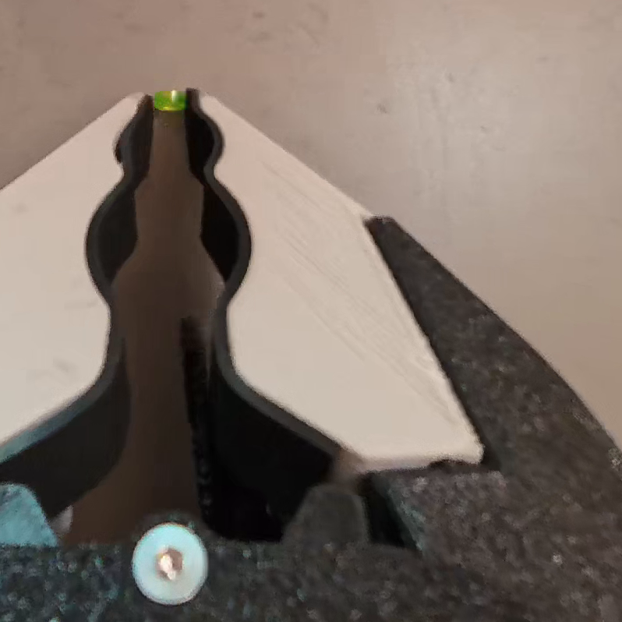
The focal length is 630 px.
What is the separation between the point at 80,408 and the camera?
69 mm

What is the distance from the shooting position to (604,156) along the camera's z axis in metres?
0.167

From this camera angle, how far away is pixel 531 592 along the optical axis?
0.066 meters

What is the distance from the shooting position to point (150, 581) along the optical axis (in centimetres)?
5.6

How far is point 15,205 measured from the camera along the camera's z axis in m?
0.089
